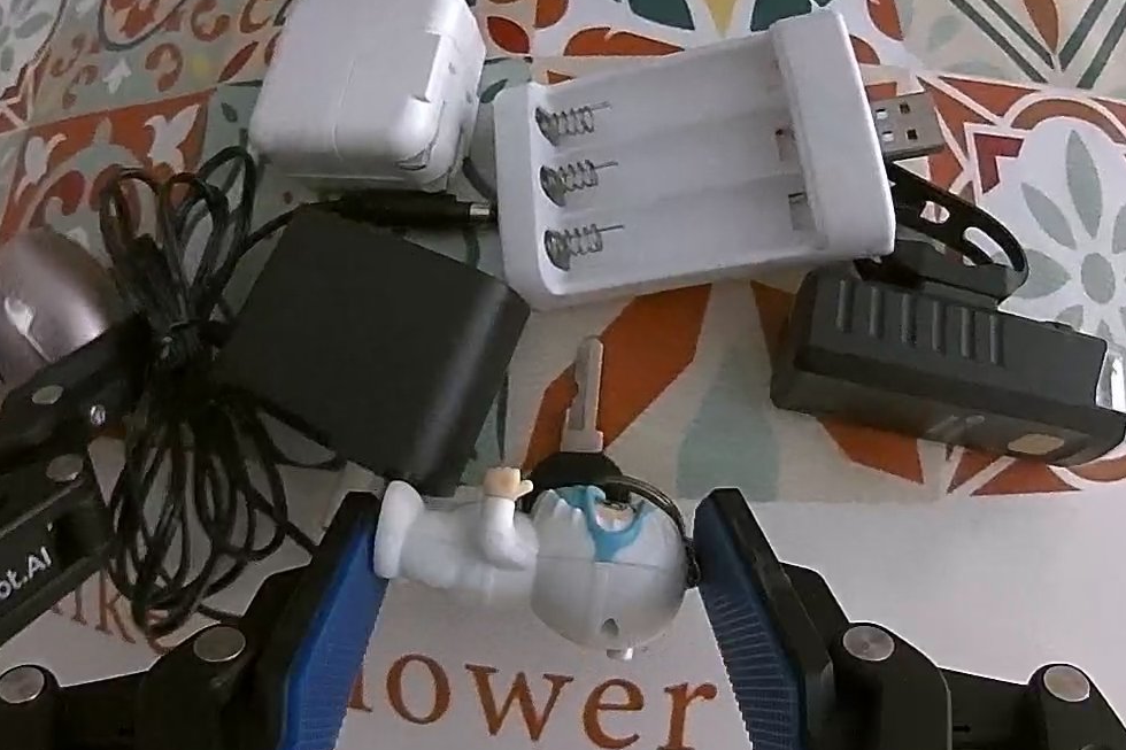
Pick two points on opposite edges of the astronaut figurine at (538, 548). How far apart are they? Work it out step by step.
Actual size ≈ 4.9 cm
Opposite edges: (383, 496), (683, 598)
Size in the image = sqrt((683 - 383)^2 + (598 - 496)^2) = 317 px
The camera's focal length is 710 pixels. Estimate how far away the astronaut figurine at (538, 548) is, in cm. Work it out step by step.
Distance = focal length * actual size / size in the image = 710 * 4.9 / 317 = 11.0 cm
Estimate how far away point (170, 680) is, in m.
0.063
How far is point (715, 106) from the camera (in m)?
0.132
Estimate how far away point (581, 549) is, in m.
0.102
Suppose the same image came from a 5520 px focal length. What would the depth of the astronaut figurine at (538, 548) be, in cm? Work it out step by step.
Distance = focal length * actual size / size in the image = 5520 * 4.9 / 317 = 85.3 cm
